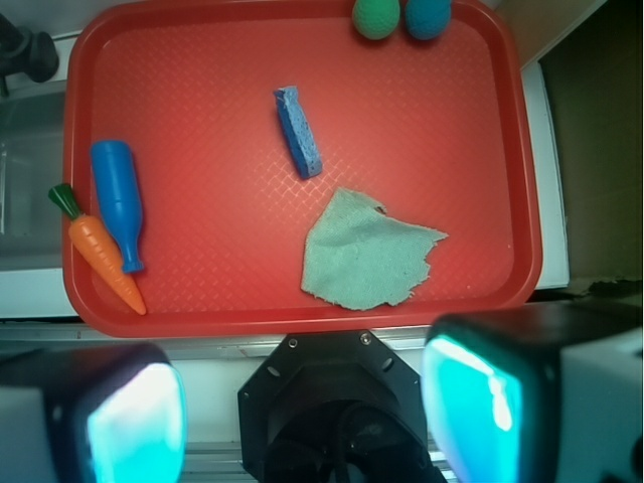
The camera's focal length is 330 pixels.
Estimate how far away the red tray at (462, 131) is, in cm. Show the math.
True size ≈ 40.7 cm
Opposite edges: (63, 169), (533, 169)
Apparent size = 533 - 63 = 470 px
Distance = focal length × true size / apparent size = 330 × 40.7 / 470 = 28.6 cm
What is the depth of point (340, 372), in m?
0.239
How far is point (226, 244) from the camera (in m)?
0.282
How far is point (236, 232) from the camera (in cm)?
28.2
